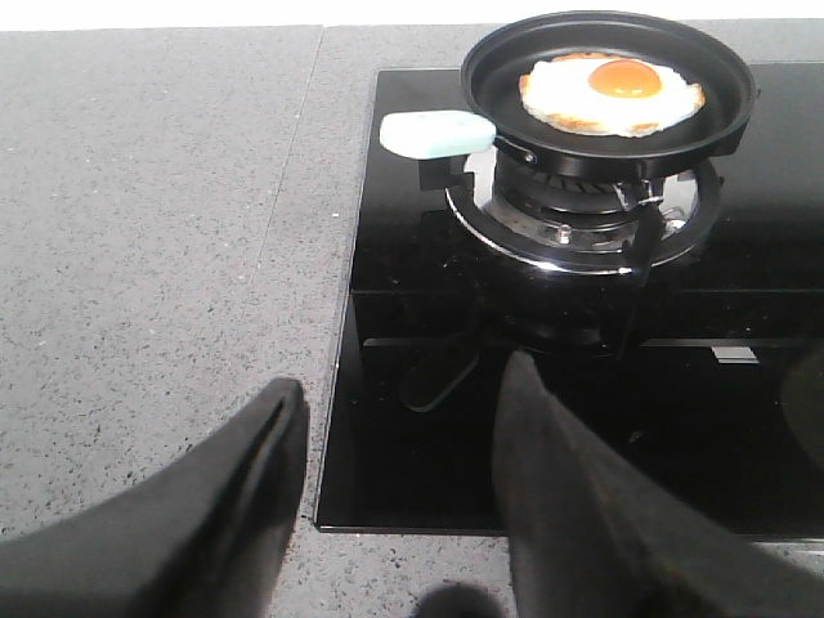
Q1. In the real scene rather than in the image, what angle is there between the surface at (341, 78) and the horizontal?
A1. About 0 deg.

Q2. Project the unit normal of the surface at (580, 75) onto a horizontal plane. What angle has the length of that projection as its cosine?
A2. About 87 deg.

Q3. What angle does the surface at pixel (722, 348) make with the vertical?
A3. About 89 deg.

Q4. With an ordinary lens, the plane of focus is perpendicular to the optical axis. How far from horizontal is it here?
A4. About 42 deg.

